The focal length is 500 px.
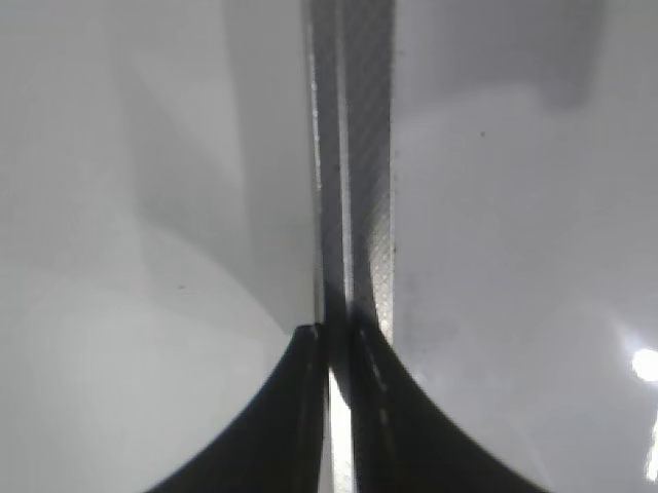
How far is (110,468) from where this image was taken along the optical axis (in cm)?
13.6

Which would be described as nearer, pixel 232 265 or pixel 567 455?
pixel 232 265

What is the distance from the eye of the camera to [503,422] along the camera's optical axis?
141mm

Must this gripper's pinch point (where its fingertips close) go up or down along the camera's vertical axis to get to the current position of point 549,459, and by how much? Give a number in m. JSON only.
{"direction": "down", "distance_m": 0.031}

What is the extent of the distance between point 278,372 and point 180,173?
1.82 inches

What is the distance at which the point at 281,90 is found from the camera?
10.3 centimetres

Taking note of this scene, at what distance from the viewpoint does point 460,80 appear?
10.5 centimetres

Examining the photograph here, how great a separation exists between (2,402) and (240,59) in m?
0.102

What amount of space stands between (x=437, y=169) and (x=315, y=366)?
0.164 ft

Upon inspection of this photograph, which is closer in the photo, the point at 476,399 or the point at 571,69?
the point at 571,69

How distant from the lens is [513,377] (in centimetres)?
13.5

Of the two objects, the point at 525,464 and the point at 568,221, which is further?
the point at 525,464

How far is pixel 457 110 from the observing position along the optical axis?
0.353ft

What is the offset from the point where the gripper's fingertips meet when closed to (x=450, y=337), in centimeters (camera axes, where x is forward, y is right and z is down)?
(0.9, 2.8, -0.8)

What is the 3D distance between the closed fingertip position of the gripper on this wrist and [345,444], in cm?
2.8

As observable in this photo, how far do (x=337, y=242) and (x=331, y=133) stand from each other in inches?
0.99

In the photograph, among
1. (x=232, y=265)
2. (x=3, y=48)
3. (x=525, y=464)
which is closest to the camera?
(x=3, y=48)

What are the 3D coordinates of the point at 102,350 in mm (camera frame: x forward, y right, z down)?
(122, -54, 29)

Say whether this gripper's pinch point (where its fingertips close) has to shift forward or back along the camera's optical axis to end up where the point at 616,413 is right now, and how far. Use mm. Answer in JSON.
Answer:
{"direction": "forward", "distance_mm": 24}

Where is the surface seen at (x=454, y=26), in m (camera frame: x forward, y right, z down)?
(0.101, 0.025, -0.040)

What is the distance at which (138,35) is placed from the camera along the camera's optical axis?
9.7 centimetres

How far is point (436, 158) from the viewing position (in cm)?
11.1

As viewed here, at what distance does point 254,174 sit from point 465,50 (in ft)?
0.165

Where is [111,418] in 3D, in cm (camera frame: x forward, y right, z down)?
(13.0, -5.5, 4.8)

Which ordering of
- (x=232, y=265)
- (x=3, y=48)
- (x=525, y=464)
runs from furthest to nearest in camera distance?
1. (x=525, y=464)
2. (x=232, y=265)
3. (x=3, y=48)

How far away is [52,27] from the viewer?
0.311 ft

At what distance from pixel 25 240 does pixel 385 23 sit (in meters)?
0.088
